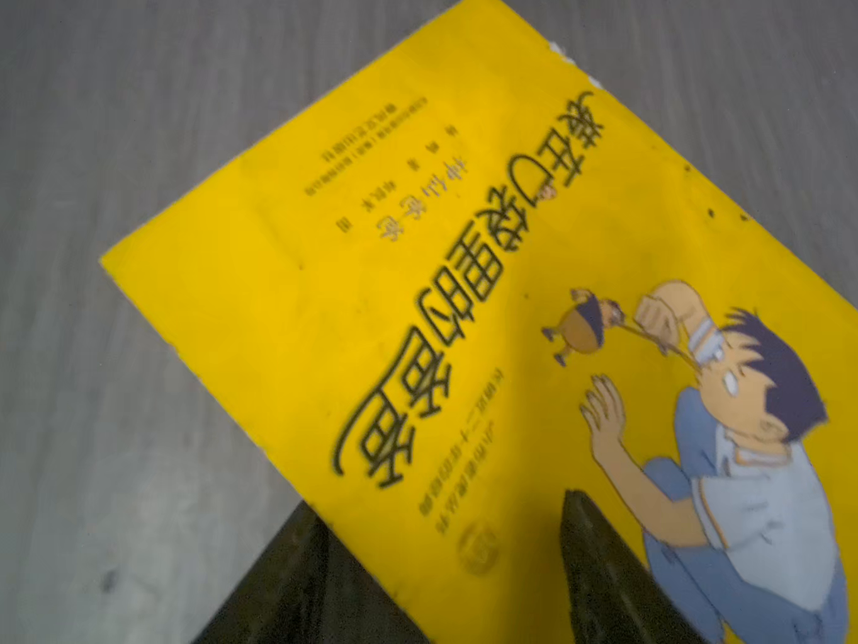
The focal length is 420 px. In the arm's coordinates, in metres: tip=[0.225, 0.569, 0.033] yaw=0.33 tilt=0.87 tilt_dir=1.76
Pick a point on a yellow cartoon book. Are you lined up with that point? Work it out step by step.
Yellow cartoon book: pixel (481, 311)
Where the gripper would land if lowered vertically: (443, 509)
Offset right in the image ~ 0.010 m
Offset up in the image ~ 0.046 m
Image right, in the arm's axes = (cos(yaw), sin(yaw)) = (cos(0.33), sin(0.33)) = (0.946, 0.324)
Image up, in the arm's axes = (-sin(yaw), cos(yaw)) = (-0.324, 0.946)
Move = offset right * image right + offset up * image up = 0.010 * (0.946, 0.324) + 0.046 * (-0.324, 0.946) = (-0.005, 0.047) m
Target = tip + move = (0.225, 0.569) + (-0.005, 0.047) = (0.220, 0.616) m
Length of the move = sqrt((-0.005)**2 + 0.047**2) = 0.047 m
Lined up (within 0.02 m)? 0.047 >= 0.02, so no
